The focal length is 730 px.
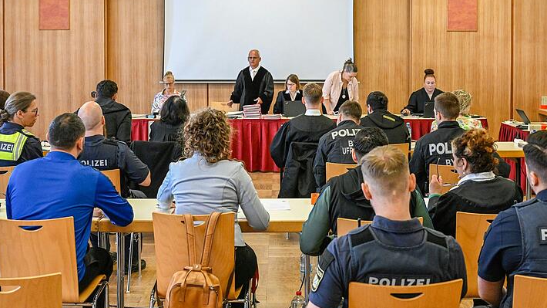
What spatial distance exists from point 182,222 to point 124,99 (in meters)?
8.60

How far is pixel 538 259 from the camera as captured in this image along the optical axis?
2586 millimetres

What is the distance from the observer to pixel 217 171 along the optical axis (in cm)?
364

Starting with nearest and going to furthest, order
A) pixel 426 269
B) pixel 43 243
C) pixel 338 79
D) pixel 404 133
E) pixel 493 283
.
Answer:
1. pixel 426 269
2. pixel 493 283
3. pixel 43 243
4. pixel 404 133
5. pixel 338 79

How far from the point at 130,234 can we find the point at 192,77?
6523mm

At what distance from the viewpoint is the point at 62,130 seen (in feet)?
11.9

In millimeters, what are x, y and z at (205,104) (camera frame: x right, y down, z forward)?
(-1071, -774, 11480)

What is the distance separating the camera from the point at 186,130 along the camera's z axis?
3.72 m

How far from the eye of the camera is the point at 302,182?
6411 millimetres

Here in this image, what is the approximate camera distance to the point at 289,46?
11346mm

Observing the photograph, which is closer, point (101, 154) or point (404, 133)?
point (101, 154)

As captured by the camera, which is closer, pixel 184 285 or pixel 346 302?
pixel 346 302

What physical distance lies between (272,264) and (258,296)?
801mm

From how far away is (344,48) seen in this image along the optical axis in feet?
37.2

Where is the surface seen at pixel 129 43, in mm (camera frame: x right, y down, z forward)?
(-2267, -1738, 11548)

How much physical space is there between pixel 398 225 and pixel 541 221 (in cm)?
62

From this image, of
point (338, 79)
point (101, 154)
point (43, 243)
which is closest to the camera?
point (43, 243)

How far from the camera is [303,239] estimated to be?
11.3 ft

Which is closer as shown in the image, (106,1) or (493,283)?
(493,283)

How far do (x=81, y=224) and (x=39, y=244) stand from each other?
0.30 meters

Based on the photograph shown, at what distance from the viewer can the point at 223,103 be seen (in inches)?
416

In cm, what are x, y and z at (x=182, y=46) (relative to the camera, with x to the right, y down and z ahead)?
(-141, -167, 1143)

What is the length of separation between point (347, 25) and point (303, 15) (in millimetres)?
699
